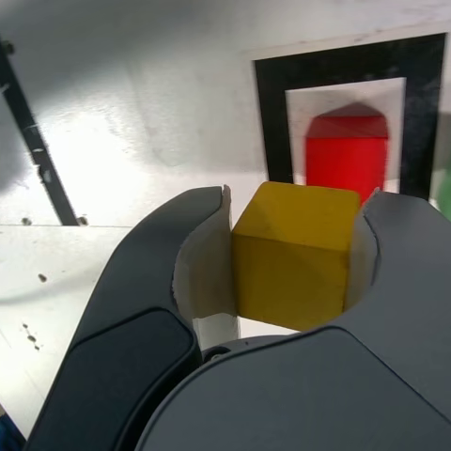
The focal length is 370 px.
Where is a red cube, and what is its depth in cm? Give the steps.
Position in the image: (345, 138)
Opposite edges: (305, 154), (386, 154)
Size in pixels = 386 - 305 = 81 px
Physical size ≈ 3.8 cm
Depth = focal length * physical size / size in pixels = 370 * 3.8 / 81 = 17.4 cm
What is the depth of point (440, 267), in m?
0.071
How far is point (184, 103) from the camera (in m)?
0.231
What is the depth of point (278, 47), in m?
0.198
